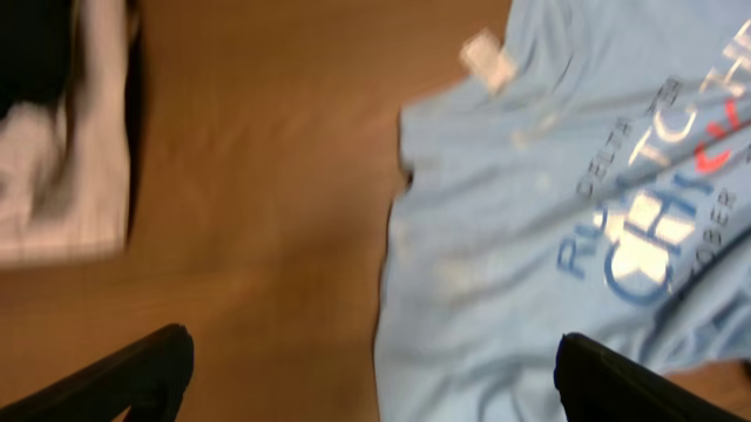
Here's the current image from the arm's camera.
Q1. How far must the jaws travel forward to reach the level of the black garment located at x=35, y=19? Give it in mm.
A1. 186 mm

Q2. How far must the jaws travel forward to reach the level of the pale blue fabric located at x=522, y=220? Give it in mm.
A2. 213 mm

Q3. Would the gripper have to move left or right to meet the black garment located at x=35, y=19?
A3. Left

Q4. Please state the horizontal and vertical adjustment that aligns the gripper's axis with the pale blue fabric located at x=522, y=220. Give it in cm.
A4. Right: 12.3 cm, then down: 7.5 cm

